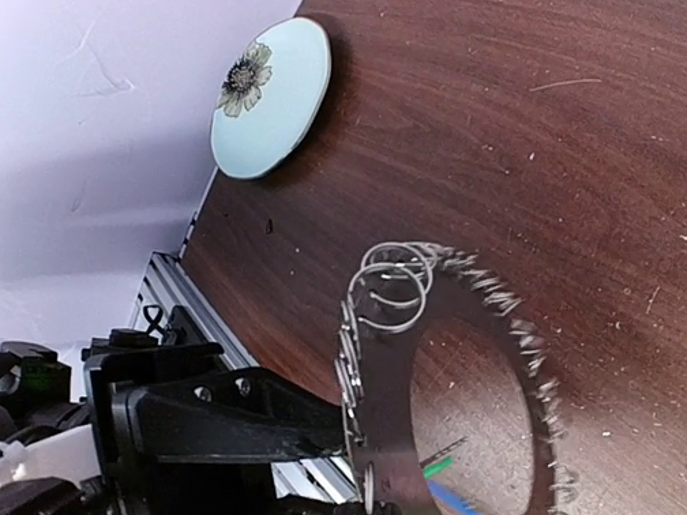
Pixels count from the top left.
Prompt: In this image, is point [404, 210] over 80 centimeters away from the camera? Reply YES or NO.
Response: NO

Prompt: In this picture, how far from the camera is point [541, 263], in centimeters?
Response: That's 29.0 centimeters.

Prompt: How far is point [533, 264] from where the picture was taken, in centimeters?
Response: 29.4 centimeters, roughly.

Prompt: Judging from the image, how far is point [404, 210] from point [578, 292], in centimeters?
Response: It's about 15.5 centimeters.

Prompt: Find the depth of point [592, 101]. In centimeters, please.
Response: It's 27.9 centimeters away.

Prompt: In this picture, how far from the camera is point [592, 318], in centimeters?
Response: 26.2 centimeters, roughly.

